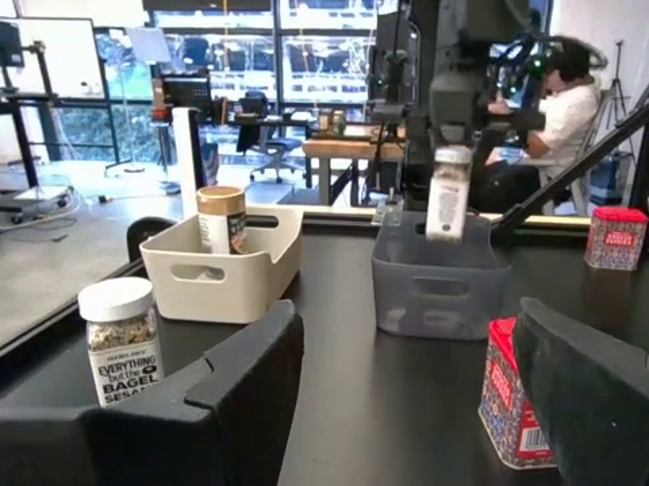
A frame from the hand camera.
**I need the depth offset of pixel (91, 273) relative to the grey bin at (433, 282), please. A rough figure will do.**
214cm.

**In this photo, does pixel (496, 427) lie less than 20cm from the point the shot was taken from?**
No.

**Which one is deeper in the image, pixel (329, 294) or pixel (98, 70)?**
Pixel (98, 70).

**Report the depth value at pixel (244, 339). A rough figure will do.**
8cm.

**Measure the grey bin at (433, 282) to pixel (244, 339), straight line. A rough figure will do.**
40cm.

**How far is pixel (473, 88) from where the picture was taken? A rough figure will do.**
39cm.

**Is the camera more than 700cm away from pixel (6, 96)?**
No.

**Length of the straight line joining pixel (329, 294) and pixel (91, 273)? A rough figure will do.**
241cm.

